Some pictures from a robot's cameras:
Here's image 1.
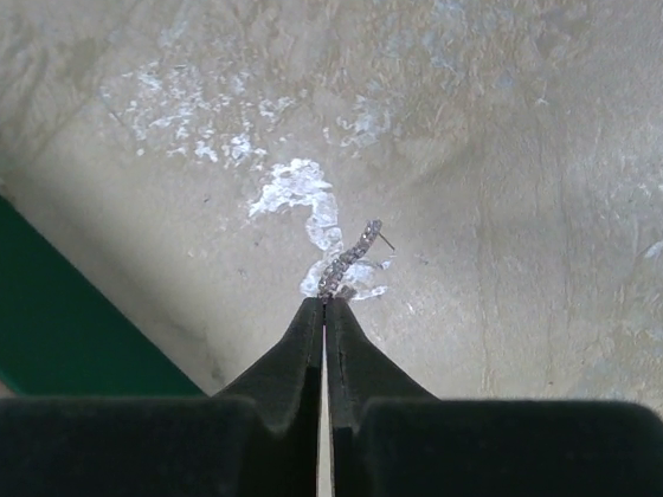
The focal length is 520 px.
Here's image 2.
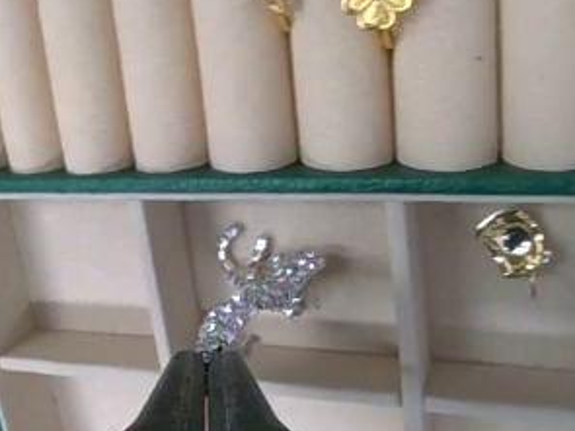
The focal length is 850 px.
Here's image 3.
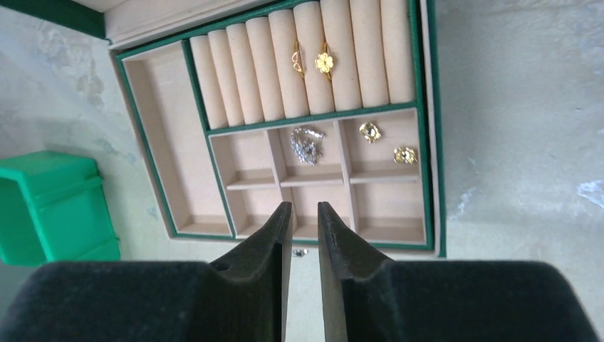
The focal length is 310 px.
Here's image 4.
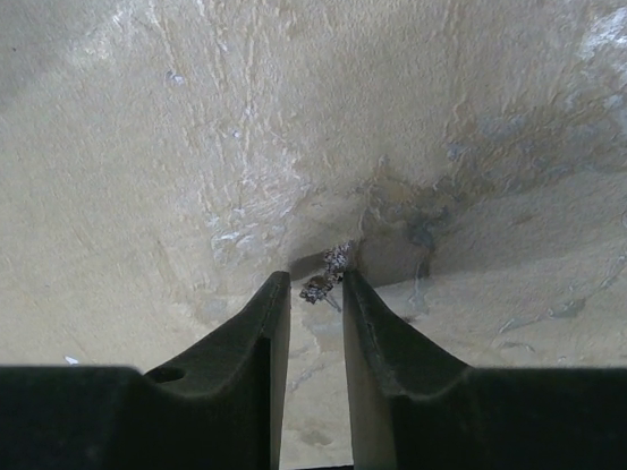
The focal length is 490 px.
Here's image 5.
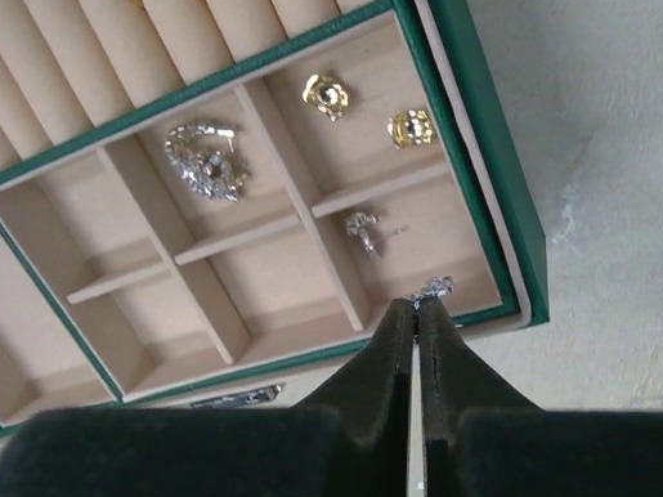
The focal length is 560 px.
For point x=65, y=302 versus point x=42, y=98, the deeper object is point x=65, y=302.
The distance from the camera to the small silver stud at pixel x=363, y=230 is seventeen centimetres.
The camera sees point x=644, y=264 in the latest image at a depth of nineteen centimetres.
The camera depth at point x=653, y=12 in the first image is fourteen centimetres.
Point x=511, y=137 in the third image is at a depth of twenty centimetres.
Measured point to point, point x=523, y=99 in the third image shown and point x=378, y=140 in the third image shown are ten centimetres apart.
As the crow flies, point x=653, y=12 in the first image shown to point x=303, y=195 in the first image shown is twelve centimetres.
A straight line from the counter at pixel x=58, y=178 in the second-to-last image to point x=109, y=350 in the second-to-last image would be eight centimetres long.
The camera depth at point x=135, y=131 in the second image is fifteen centimetres.
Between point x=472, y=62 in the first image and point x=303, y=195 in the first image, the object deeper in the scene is point x=303, y=195 in the first image.
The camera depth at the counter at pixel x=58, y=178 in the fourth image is fifteen centimetres.
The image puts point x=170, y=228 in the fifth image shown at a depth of nineteen centimetres.
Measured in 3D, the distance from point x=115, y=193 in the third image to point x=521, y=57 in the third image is forty-three centimetres.
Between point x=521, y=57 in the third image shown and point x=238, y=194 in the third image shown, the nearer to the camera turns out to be point x=521, y=57 in the third image shown.
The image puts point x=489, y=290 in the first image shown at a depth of eighteen centimetres.
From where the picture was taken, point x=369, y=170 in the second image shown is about fourteen centimetres away.
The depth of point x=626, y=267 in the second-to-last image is thirteen centimetres.
